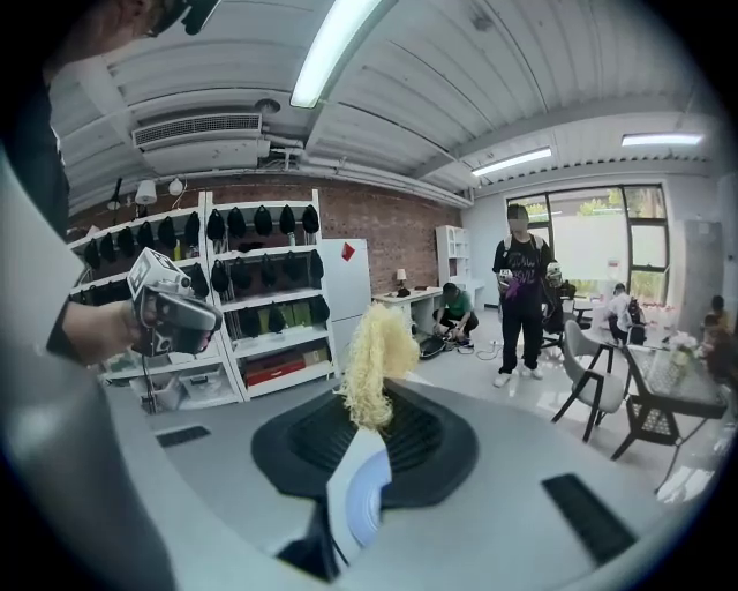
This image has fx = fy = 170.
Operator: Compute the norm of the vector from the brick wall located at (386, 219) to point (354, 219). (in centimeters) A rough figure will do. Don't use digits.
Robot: Fifty-nine centimetres
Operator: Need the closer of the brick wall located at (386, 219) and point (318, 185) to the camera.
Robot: Point (318, 185)
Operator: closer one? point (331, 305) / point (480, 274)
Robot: Point (331, 305)
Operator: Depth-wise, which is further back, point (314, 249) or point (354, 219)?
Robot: Point (354, 219)
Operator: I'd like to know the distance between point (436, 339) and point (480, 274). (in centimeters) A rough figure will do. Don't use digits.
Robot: Two hundred forty-nine centimetres
